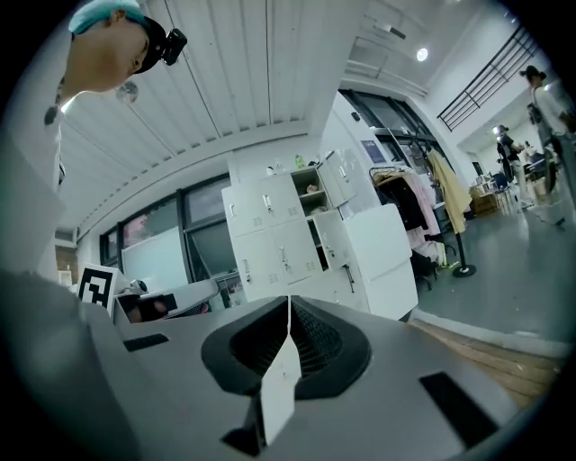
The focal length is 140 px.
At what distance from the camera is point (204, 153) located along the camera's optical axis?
154.3cm

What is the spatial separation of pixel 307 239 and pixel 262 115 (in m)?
1.681

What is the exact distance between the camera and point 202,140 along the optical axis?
1.455m

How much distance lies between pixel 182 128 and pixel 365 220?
2200mm

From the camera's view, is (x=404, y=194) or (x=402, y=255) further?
(x=404, y=194)

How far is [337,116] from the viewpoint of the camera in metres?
1.900

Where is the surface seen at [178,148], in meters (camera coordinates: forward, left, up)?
(1.384, 1.489, 1.114)

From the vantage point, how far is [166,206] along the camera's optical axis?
1769 mm

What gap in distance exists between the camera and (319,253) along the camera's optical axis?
107.3cm

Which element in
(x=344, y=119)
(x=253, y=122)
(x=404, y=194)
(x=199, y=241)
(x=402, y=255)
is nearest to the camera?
(x=402, y=255)

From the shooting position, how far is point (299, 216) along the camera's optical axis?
106.3 cm

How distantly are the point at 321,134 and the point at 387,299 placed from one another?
7.105 ft

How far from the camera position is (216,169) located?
1.738m

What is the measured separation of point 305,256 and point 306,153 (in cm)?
140.1

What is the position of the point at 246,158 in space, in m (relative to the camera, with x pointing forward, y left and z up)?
(1.626, 0.555, 0.935)

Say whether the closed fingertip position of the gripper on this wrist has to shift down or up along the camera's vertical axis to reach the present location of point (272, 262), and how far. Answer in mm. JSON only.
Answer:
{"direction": "down", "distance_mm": 183}

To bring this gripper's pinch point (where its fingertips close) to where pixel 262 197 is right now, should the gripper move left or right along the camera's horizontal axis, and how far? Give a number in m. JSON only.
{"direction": "left", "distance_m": 0.205}

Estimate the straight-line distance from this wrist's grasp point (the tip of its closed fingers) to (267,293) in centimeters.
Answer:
93.7

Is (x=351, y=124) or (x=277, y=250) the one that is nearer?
(x=277, y=250)

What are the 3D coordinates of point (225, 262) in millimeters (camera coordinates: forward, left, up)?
(1768, 874, -446)

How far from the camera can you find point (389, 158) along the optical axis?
1.785 meters

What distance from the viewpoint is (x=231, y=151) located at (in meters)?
1.632

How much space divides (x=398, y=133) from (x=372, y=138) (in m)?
1.453

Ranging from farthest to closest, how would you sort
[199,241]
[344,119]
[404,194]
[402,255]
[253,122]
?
1. [344,119]
2. [199,241]
3. [253,122]
4. [404,194]
5. [402,255]

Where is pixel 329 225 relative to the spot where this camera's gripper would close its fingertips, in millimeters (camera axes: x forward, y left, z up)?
(894, -317, 89)

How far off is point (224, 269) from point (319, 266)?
4.584ft

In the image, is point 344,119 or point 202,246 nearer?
point 202,246
